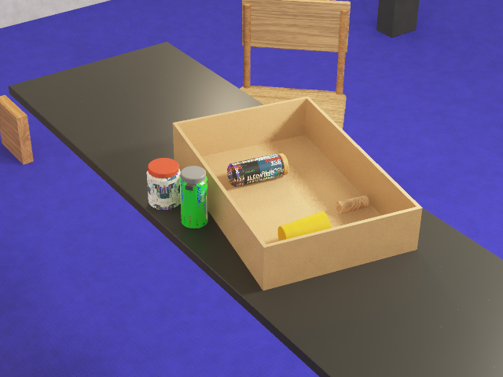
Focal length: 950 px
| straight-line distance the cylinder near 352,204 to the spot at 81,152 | 0.8 meters. |
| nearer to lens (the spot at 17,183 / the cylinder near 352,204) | The cylinder near 352,204. |
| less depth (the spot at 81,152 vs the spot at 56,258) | The spot at 81,152. |
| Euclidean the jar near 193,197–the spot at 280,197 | 0.3 meters. |
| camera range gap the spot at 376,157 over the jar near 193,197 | 2.1 meters. |
